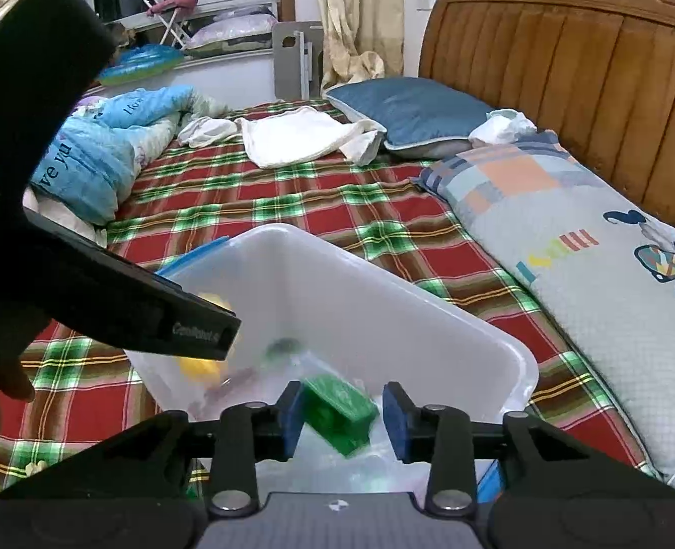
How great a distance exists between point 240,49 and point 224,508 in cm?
225.2

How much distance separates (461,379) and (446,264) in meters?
0.292

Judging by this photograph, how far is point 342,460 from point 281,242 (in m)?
0.206

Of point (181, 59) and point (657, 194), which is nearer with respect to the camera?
point (657, 194)

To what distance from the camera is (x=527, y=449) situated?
67 millimetres

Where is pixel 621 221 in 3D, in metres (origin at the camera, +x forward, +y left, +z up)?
(0.485, -0.465, 0.097)

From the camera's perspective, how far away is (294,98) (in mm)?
1922

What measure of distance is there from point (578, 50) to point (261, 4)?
6.613ft

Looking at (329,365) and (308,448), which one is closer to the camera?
(308,448)

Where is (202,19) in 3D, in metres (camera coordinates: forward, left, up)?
(1.891, 0.868, 1.654)

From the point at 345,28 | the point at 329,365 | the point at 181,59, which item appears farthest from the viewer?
the point at 181,59

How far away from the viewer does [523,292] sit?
460 millimetres

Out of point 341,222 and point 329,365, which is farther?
point 341,222

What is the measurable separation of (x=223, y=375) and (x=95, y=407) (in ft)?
0.529

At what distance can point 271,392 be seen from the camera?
0.364m

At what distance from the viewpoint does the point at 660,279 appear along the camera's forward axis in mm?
368

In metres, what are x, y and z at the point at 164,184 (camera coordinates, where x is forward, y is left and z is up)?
(0.819, 0.415, 0.221)

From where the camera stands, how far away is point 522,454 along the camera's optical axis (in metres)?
0.065

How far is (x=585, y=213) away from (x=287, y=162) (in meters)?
0.632

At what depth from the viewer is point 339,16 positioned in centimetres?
153.4

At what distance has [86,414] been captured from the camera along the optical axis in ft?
1.077

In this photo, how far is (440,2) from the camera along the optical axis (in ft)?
3.798

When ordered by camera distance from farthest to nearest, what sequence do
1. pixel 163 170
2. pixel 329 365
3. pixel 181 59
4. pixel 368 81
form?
pixel 181 59 > pixel 368 81 > pixel 163 170 > pixel 329 365
